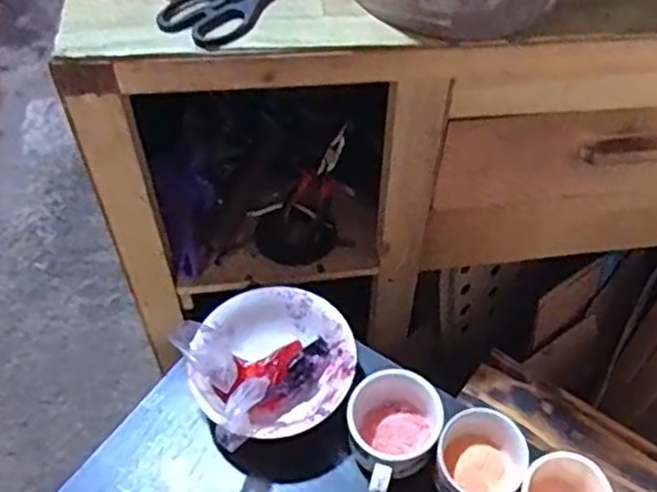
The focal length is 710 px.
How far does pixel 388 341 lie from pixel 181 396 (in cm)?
29.7

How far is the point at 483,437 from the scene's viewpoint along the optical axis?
0.668 m

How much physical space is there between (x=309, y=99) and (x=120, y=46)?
0.865 feet

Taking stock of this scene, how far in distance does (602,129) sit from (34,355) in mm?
1231

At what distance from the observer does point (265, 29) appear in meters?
0.611

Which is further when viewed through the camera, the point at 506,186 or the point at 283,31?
the point at 506,186

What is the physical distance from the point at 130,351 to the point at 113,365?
0.138ft

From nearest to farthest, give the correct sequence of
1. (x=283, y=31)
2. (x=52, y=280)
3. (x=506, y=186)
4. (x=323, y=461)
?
(x=283, y=31), (x=323, y=461), (x=506, y=186), (x=52, y=280)

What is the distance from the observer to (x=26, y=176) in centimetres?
178.5

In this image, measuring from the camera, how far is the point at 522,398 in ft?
2.724

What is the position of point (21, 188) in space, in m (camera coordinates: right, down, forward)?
(-0.715, -0.137, 1.749)

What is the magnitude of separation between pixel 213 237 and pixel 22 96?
4.360ft

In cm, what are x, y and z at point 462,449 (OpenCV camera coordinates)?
(12.7, 19.2, 66.4)

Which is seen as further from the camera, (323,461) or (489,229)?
(489,229)

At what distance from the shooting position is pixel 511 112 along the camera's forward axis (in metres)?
0.674

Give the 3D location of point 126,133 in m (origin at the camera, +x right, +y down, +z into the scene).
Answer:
(-0.180, -0.102, 0.658)

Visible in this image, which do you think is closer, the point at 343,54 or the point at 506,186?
the point at 343,54

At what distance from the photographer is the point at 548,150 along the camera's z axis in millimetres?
732

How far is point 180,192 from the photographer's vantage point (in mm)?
813

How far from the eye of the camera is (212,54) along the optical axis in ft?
1.965

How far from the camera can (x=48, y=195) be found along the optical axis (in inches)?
68.86

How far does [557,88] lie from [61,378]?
115.9cm

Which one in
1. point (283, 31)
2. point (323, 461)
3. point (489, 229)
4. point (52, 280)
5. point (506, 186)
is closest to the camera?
point (283, 31)
